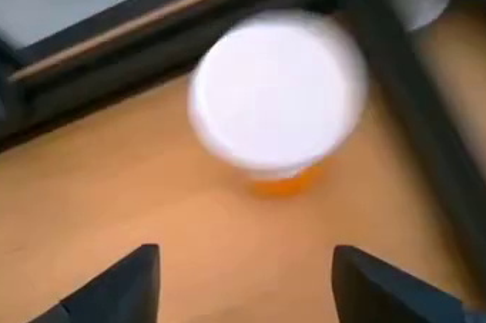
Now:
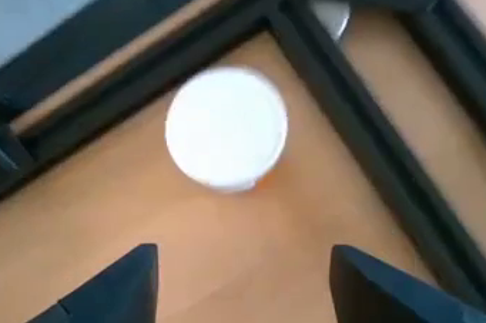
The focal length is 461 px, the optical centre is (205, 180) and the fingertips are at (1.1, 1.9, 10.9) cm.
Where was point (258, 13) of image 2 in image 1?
out of view
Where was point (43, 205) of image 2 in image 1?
[33, 170]
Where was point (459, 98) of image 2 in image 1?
out of view
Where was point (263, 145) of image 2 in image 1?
[319, 123]
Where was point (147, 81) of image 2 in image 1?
[182, 41]
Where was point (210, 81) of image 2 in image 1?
[262, 33]
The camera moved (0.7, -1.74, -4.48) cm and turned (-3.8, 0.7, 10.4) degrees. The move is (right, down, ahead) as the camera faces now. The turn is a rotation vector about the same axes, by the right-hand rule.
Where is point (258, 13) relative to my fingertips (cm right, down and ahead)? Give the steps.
In image 1: out of view, so can't triangulate
Estimated depth: about 22.3 cm
Right of the camera = (x - centre x) * depth / focal length = (258 - 205) * 22.3 / 461 = 2.6 cm
Down from the camera = (y - centre y) * depth / focal length = (13 - 180) * 22.3 / 461 = -8.1 cm
From the fingertips = (right, down, depth) - fingertips = (2.6, -8.1, 22.3) - (1.1, 1.9, 10.9) = (1.5, -10.0, 11.4) cm
Would the fingertips close on that exact spot? no
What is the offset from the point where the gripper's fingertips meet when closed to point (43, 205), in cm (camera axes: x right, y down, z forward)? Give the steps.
In image 1: (33, 170)
Lens distortion: small
Without the rotation = (33, 170) rotated by (3.8, -0.7, -10.4) degrees = (25, 171)
Disparity in y = 171 - 205 = -34 px
Pixels from centre = 171 - 180 = -9 px
Depth = (focal length * move down - pixels from centre * move ahead) / disparity = (461 * (-1.74) - (-9) * (-4.48)) / (-34) = (-802.14 - 40.32) / (-34) = -842.46 / (-34) = 24.8 cm
Right of the camera = (x - centre x) * depth / focal length = (43 - 205) * 24.8 / 461 = -8.7 cm
Down from the camera = (y - centre y) * depth / focal length = (205 - 180) * 24.8 / 461 = 1.3 cm
From the fingertips = (right, down, depth) - fingertips = (-8.7, 1.3, 24.8) - (1.1, 1.9, 10.9) = (-9.8, -0.6, 13.9) cm
Would the fingertips close on that exact spot? no
